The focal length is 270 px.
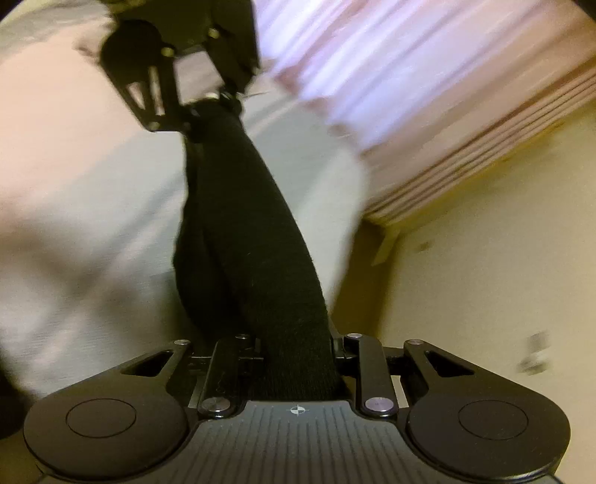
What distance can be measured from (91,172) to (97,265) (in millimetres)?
249

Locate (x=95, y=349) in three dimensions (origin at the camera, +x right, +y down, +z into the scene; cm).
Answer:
(-38.6, 17.9, 42.2)

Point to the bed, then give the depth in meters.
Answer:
(93,186), 0.527 meters

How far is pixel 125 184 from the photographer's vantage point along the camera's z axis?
1.899ft

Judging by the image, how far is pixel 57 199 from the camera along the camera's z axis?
460mm

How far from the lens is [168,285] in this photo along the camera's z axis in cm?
56.4

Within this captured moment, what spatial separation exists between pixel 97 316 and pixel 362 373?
0.566 meters

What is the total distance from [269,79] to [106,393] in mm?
1286

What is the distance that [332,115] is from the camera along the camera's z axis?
1.561 meters

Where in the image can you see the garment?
(253, 223)

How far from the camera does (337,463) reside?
41 mm

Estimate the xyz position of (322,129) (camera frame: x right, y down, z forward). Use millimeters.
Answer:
(129, -566, 1117)

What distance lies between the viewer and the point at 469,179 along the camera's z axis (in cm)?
147.8

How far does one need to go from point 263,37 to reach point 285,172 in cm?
114.1

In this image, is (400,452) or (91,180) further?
(91,180)

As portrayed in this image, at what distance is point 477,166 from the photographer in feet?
4.525

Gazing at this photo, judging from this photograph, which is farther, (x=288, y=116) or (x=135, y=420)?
(x=288, y=116)

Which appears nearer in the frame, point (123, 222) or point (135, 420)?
point (135, 420)

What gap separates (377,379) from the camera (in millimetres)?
68
